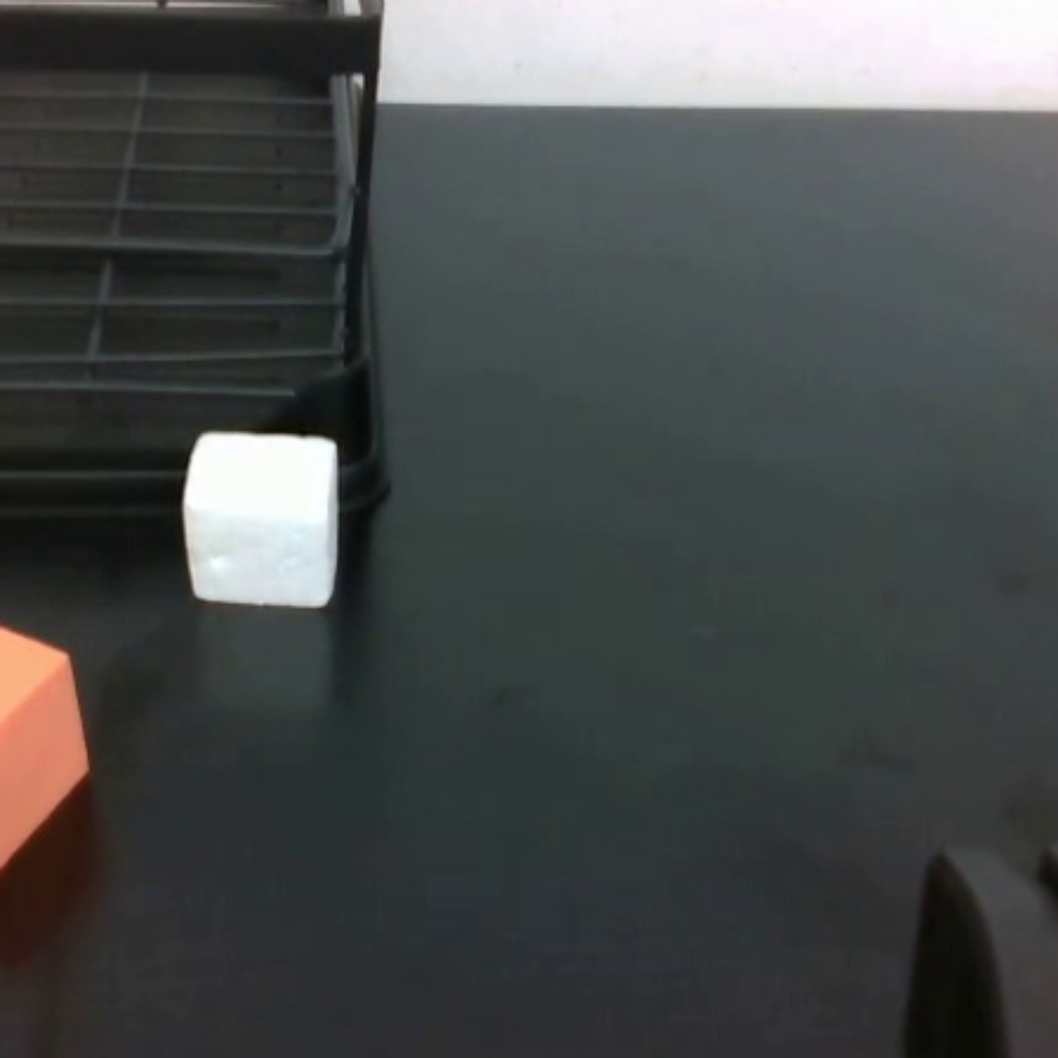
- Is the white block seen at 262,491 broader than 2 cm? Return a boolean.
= true
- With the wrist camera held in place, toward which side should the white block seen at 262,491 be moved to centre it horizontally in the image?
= right
